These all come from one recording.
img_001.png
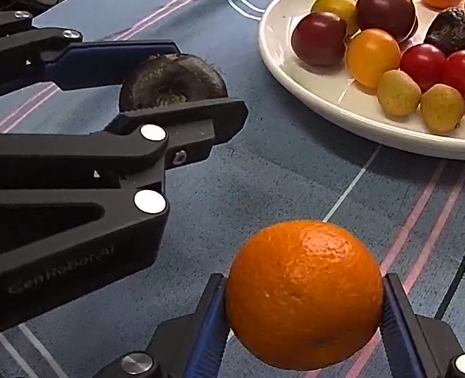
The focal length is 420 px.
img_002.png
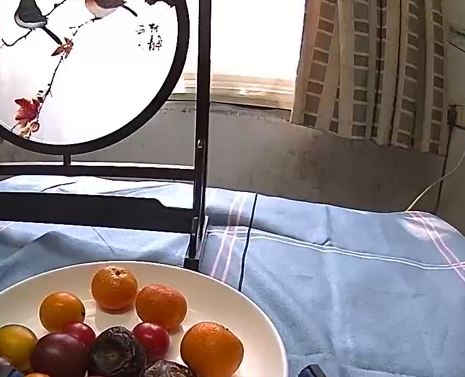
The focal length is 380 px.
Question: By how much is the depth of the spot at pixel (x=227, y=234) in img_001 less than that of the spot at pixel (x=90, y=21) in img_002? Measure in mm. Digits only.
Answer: 194

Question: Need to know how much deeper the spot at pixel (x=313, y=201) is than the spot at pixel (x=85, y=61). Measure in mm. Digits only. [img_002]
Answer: 749

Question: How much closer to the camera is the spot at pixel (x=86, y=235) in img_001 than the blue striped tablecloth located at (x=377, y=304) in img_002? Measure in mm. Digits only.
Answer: 311

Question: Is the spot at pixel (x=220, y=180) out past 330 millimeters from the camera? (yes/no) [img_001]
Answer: No.

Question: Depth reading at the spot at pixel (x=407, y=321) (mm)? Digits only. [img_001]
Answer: 90

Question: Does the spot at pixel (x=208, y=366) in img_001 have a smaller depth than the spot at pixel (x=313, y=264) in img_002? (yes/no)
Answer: Yes.

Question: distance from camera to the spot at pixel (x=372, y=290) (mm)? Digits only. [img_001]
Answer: 104

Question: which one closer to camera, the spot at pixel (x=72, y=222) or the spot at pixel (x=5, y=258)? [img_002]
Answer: spot at pixel (x=5, y=258)

